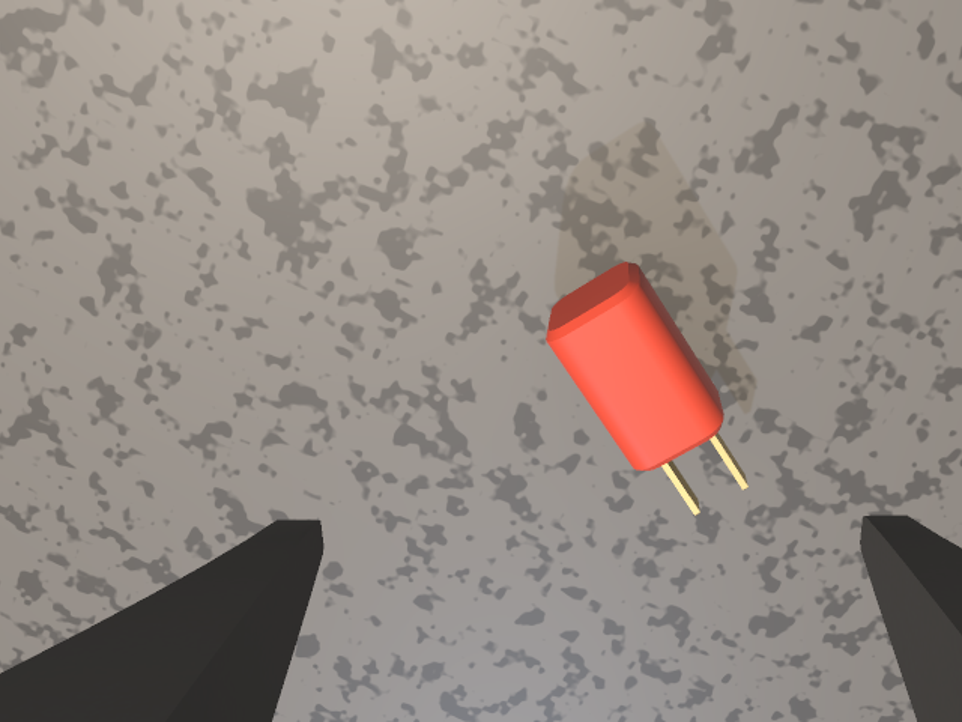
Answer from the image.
To line the hand up with the spot at pixel (538, 703), how far left or right, and how far up or down?
Answer:
left 0.013 meters, then down 0.112 meters
Quick one: depth of the plug?
Answer:
around 0.211 meters
Would the gripper still be short of the spot at pixel (538, 703) after advancing 0.08 meters in the direction it points? Answer yes or no.
Answer:
yes
What is the depth gap between the gripper fingertips and the spot at pixel (66, 423), along the approach direction only?
Answer:
around 0.099 meters
